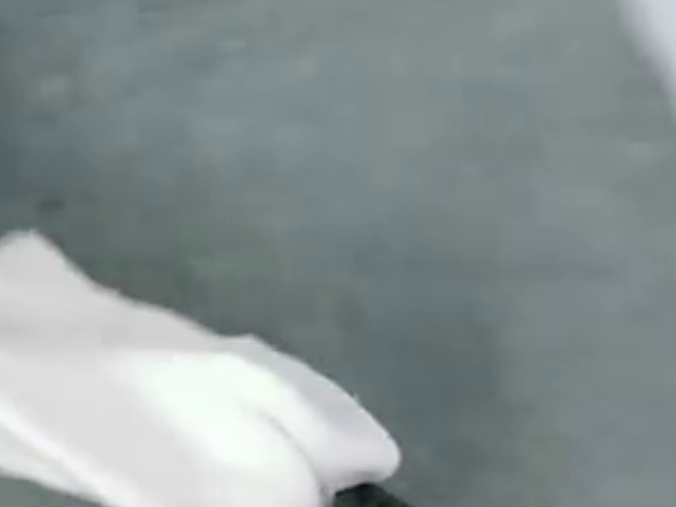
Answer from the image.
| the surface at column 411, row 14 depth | 0.360 m |
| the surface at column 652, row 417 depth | 0.409 m |
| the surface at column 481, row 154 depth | 0.373 m |
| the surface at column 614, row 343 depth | 0.401 m |
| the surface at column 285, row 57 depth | 0.335 m |
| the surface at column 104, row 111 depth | 0.304 m |
